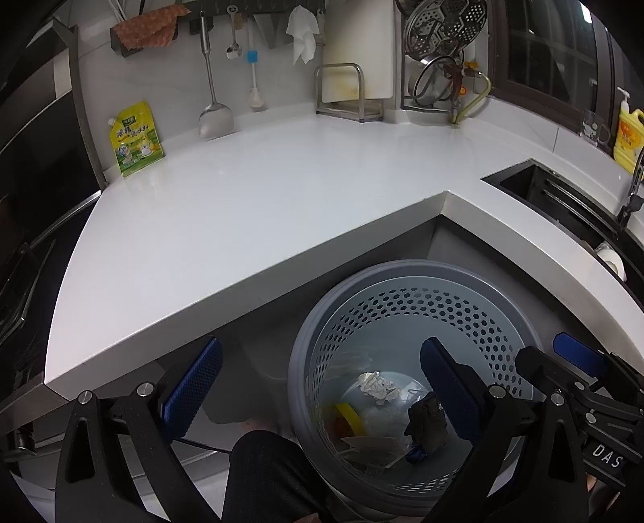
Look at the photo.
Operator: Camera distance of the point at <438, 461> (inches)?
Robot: 9.6in
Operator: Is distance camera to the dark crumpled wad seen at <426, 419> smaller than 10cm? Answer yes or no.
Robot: No
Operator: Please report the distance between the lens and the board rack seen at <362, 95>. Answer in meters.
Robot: 0.501m
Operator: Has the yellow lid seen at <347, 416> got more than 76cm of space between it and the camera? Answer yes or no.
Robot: No
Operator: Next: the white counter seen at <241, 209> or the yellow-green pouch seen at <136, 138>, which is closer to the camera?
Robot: The white counter
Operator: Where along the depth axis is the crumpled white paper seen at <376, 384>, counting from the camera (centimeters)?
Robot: 39.2cm
